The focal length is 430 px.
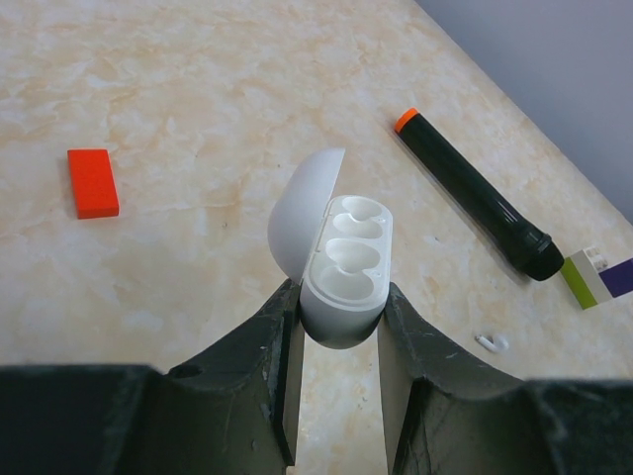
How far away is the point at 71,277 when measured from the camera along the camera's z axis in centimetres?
28.1

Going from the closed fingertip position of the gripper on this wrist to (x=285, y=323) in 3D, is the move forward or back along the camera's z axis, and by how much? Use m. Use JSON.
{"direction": "back", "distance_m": 0.046}

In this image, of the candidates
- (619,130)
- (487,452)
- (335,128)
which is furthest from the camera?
(619,130)

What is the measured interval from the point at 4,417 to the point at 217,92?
414 millimetres

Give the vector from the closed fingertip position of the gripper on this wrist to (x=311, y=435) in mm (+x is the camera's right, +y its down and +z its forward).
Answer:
(-12, 118, 146)

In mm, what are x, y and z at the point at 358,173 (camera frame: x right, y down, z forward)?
(44, -66, 442)

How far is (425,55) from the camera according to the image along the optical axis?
2.057 feet

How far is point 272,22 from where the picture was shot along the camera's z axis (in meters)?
0.504

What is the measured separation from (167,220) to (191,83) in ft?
0.495

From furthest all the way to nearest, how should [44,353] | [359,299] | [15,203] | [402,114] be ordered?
[402,114] → [15,203] → [44,353] → [359,299]

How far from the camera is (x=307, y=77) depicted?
0.483 metres

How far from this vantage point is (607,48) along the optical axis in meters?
0.617

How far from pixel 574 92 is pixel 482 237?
38.2cm

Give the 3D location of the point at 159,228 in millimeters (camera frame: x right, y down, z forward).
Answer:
(-116, -7, 322)

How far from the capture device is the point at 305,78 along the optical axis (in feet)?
1.571

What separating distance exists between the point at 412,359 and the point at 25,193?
0.307 m

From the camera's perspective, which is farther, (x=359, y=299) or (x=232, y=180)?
(x=232, y=180)

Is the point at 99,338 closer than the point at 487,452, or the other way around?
the point at 487,452

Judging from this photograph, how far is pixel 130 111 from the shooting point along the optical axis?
1.185 feet

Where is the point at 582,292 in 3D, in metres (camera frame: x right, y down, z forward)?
(0.318, 0.066, 0.493)

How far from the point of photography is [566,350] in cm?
44.7

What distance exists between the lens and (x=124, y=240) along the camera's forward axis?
0.307m

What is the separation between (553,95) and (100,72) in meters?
0.673

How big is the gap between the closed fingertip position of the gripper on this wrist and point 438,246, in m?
0.314

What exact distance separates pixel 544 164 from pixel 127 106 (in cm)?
56.8

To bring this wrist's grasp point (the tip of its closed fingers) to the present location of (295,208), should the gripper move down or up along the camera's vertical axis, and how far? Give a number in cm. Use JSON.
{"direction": "up", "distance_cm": 2.8}

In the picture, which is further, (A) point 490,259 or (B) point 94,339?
(A) point 490,259
